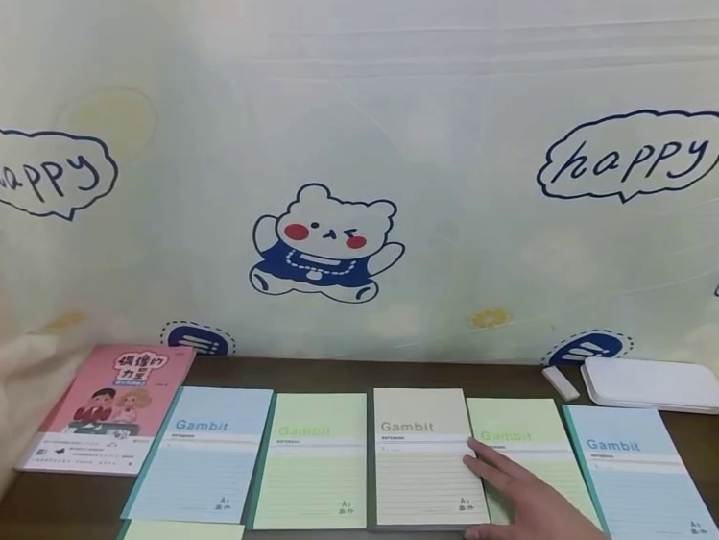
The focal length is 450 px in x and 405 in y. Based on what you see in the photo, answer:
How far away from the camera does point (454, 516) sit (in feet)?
1.753

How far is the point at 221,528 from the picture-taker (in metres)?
0.541

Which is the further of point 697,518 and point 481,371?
point 481,371

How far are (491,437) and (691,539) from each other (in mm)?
262

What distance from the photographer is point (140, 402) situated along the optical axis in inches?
27.25

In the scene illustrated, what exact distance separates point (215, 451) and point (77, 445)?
0.192 m

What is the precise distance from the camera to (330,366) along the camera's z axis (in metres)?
0.772

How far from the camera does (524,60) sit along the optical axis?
380mm

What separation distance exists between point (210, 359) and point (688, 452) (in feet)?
2.463

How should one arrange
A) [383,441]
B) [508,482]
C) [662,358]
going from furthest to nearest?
1. [662,358]
2. [383,441]
3. [508,482]

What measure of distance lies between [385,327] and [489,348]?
0.182 metres

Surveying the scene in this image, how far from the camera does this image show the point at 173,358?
0.763 meters

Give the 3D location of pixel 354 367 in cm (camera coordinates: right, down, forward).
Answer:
(-0.7, 18.5, 76.6)

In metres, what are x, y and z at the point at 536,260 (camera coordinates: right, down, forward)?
(0.229, -0.013, 0.576)

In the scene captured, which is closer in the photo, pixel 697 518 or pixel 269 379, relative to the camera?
pixel 697 518

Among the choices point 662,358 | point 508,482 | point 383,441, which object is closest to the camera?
point 508,482

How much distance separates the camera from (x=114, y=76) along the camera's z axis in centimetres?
41.7

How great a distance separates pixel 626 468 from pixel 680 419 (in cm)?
14.7

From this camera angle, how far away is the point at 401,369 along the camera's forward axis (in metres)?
0.769

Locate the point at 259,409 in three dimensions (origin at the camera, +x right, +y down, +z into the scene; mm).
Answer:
(-151, 236, 681)

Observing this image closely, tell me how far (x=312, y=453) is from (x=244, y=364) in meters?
0.228

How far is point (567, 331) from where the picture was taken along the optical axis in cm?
68.4

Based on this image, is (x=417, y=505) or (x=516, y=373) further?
(x=516, y=373)
